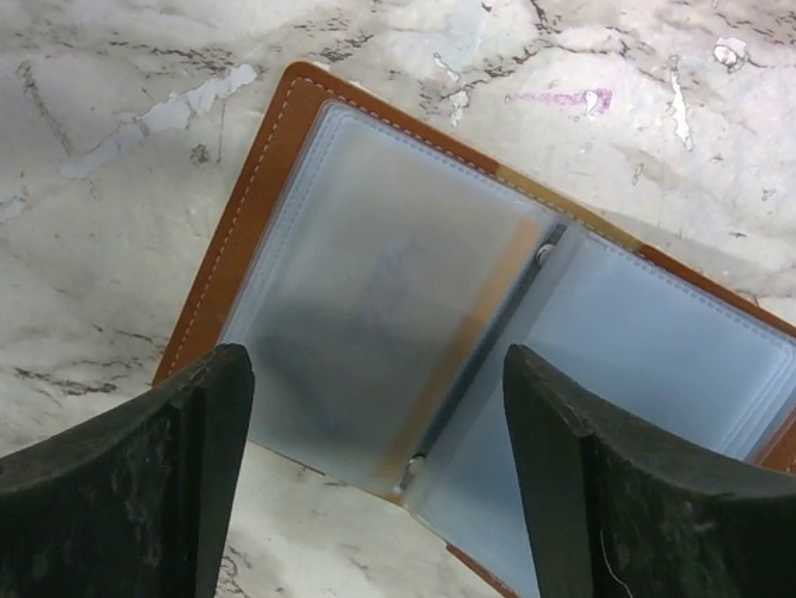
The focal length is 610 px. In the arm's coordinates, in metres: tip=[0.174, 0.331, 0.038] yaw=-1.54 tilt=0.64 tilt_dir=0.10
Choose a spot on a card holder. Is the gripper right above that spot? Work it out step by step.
Card holder: at (399, 261)
Spot straight below the gripper: (379, 343)
Offset right in the picture: about 0.006 m
Offset up in the picture: about 0.022 m
Picture right, in the arm's axes = (cos(yaw), sin(yaw)) = (cos(-1.54), sin(-1.54)) = (0.031, -1.000)
Picture up, in the arm's axes = (-sin(yaw), cos(yaw)) = (1.000, 0.031)
Move = offset right * picture right + offset up * picture up = 0.006 * (0.031, -1.000) + 0.022 * (1.000, 0.031) = (0.022, -0.005) m
Target = tip + move = (0.174, 0.331) + (0.022, -0.005) = (0.196, 0.326) m
Distance to move = sqrt(0.022^2 + (-0.005)^2) = 0.023 m
Lined up (within 0.02 m)? 0.023 >= 0.02, so no
